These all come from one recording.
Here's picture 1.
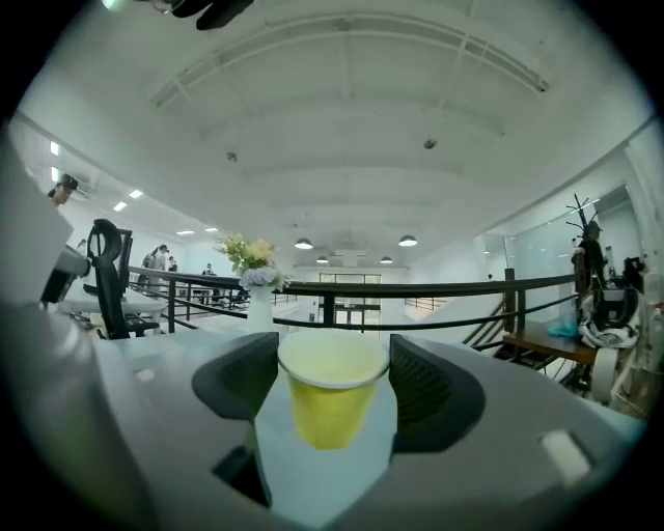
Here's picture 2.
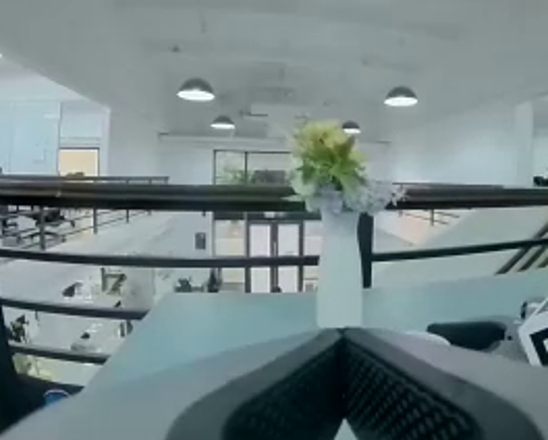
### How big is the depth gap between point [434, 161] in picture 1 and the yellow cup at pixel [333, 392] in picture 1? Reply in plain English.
With the yellow cup at pixel [333, 392] in picture 1 set to zero depth, point [434, 161] in picture 1 sits at 2.65 m.

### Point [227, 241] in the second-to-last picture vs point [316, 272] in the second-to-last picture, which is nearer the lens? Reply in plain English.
Between point [227, 241] in the second-to-last picture and point [316, 272] in the second-to-last picture, the one closer to the camera is point [227, 241] in the second-to-last picture.

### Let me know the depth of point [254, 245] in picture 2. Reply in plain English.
The distance between the lens and point [254, 245] in picture 2 is 8.23 m.

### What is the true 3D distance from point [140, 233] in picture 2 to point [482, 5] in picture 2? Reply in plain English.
Point [140, 233] in picture 2 and point [482, 5] in picture 2 are 6.59 m apart.

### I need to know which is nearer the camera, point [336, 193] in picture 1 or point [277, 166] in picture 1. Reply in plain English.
Point [336, 193] in picture 1 and point [277, 166] in picture 1 differ in depth, and the closer of them is point [277, 166] in picture 1.

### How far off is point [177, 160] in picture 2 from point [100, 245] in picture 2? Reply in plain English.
As the crow flies, point [100, 245] in picture 2 to point [177, 160] in picture 2 is 2.55 m.

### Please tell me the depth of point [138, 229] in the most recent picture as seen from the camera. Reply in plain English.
The depth of point [138, 229] in the most recent picture is 5.64 m.

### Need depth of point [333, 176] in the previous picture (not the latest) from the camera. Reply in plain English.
The camera is separated from point [333, 176] in the previous picture (not the latest) by 3.58 m.

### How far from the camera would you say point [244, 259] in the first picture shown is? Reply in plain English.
The range from the camera to point [244, 259] in the first picture shown is 0.44 m.

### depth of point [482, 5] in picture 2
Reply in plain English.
The camera depth at point [482, 5] in picture 2 is 3.09 m.

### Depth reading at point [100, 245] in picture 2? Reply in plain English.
The depth of point [100, 245] in picture 2 is 4.36 m.

